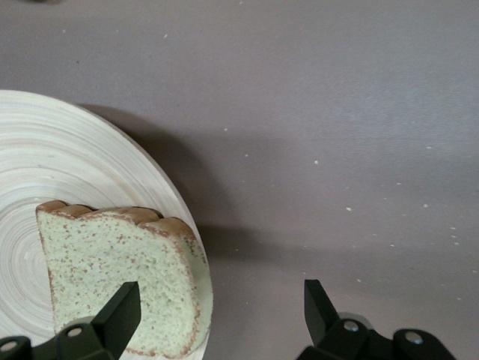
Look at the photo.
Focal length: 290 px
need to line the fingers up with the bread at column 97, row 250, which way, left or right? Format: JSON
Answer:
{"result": "left"}
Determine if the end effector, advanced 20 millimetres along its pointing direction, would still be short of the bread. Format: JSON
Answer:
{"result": true}
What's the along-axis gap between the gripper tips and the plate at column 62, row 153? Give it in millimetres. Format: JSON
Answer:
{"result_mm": 61}
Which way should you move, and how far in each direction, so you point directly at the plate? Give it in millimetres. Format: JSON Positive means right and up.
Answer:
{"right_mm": -122, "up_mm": 74}
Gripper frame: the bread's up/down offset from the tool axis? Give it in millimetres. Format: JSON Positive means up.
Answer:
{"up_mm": 2}
